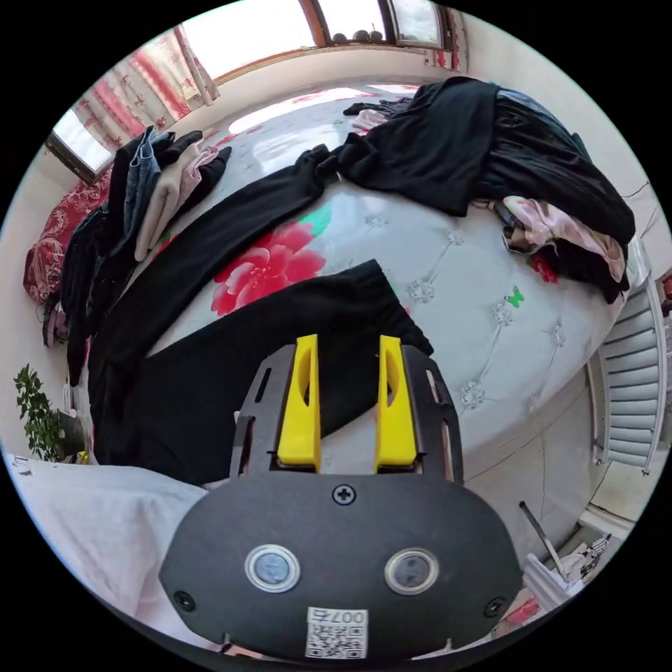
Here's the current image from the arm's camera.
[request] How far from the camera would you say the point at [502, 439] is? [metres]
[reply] 0.176 metres.
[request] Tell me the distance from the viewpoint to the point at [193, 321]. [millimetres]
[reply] 289 millimetres.
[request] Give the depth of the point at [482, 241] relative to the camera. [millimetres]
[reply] 235 millimetres.
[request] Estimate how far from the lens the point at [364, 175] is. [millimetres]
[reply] 281 millimetres.
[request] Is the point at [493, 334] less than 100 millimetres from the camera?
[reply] No.
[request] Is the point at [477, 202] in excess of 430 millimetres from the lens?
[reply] No.
